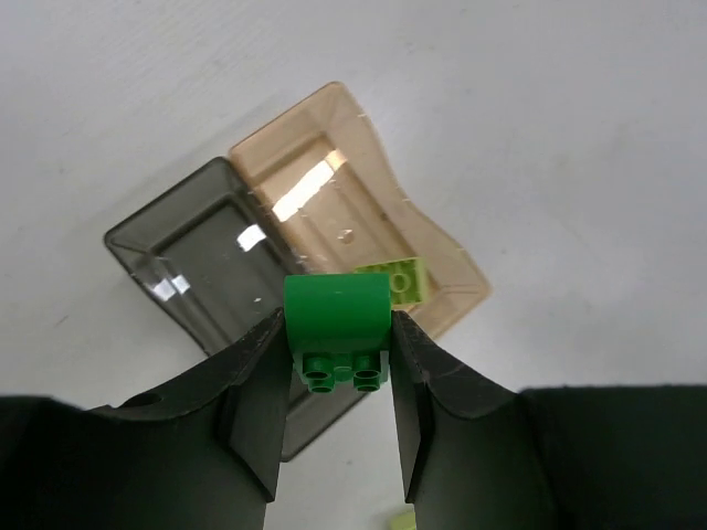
[request] hey which is further back, point (483, 438) or point (63, 194)
[reply] point (63, 194)
[request] Could you estimate how far point (310, 263) is from the camera in cm? A rough figure will do.
[reply] 31 centimetres
[request] Could you check if point (334, 65) is closer to the camera than 55 centimetres? True or false?
[reply] true
